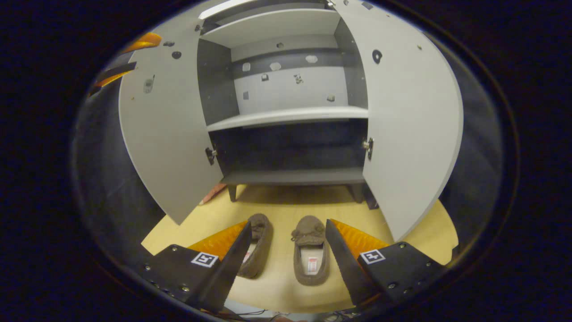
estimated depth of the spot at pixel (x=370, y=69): 8.0 inches.
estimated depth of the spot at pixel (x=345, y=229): 4.5 inches.
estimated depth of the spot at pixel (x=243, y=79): 20.6 inches.
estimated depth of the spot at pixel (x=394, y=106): 6.8 inches.
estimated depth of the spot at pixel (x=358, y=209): 15.8 inches.
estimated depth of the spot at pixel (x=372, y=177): 11.7 inches.
